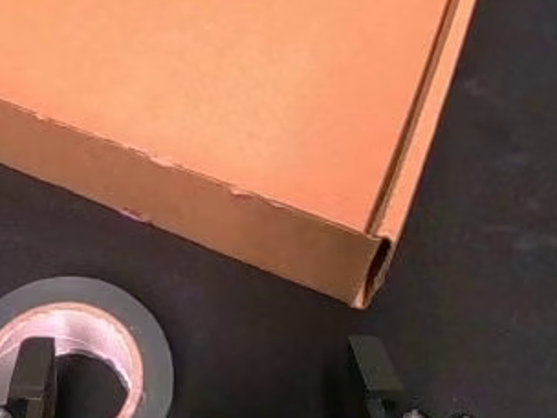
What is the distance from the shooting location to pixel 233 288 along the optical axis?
0.769ft

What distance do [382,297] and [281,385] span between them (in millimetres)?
45

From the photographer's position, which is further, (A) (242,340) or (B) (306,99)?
(B) (306,99)

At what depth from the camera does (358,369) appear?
178 mm

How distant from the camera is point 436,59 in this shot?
10.17 inches

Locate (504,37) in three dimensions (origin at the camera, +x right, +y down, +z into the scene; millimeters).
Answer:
(96, -74, 319)

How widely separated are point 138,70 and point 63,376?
0.127 meters

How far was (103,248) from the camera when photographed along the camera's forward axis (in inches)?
9.34

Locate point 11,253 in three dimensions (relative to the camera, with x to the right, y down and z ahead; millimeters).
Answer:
(-88, 15, 232)

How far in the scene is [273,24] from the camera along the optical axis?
1.008 ft

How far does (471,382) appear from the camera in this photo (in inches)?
8.90

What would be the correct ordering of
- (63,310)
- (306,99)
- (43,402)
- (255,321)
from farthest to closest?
(306,99)
(255,321)
(63,310)
(43,402)

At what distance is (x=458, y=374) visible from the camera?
8.93 inches

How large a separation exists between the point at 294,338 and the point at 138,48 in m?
0.137

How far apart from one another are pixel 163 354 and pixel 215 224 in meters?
0.045

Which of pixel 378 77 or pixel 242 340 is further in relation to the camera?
pixel 378 77

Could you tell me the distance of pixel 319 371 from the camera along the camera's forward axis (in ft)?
0.729

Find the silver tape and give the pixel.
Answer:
(143,362)
